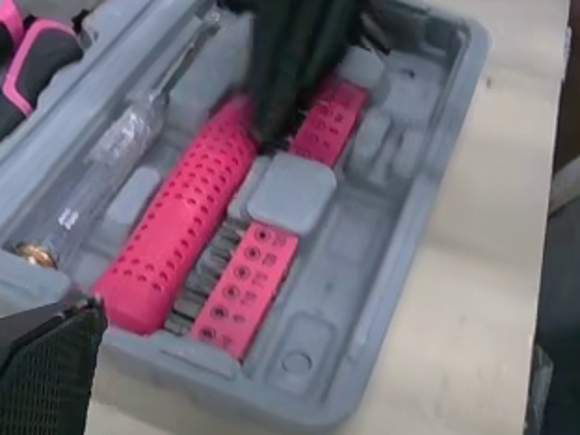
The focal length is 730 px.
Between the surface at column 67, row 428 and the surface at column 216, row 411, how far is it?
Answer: approx. 11.7cm
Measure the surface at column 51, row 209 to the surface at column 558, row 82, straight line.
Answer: approx. 22.2cm
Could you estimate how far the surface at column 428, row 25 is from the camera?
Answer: approx. 30.7cm
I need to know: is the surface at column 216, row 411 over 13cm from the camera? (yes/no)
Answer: yes
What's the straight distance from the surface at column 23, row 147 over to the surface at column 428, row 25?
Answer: approx. 17.0cm
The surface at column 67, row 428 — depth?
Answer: approx. 8.7cm
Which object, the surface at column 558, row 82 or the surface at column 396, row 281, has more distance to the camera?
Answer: the surface at column 558, row 82
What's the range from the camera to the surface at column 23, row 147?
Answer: approx. 23.4cm
